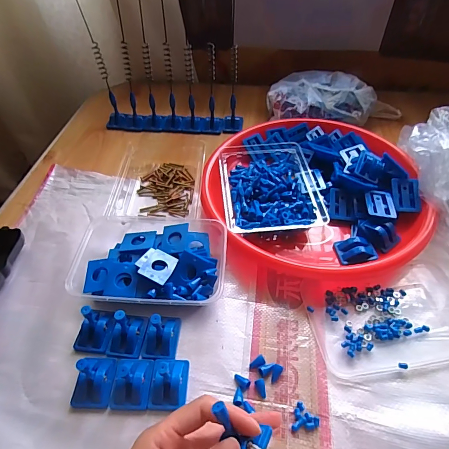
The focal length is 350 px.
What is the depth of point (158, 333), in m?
0.325
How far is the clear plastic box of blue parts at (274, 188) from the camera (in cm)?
48.7
